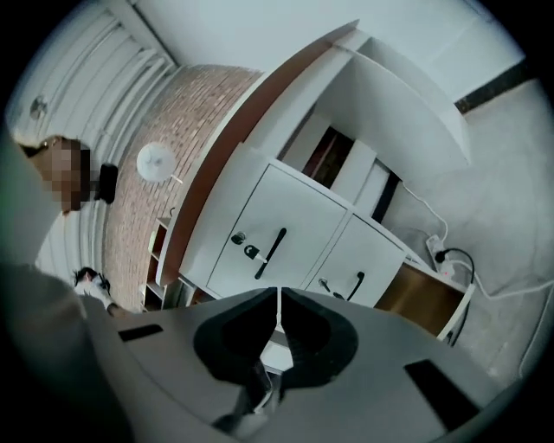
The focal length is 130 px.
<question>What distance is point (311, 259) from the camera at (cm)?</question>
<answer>about 24.5 cm</answer>
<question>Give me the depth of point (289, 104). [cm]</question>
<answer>about 23.4 cm</answer>
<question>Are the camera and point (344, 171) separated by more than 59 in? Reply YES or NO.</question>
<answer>NO</answer>
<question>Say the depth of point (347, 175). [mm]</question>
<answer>about 616 mm</answer>
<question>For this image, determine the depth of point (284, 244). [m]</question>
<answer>about 0.245 m</answer>
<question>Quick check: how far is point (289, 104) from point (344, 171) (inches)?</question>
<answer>about 19.6 in</answer>
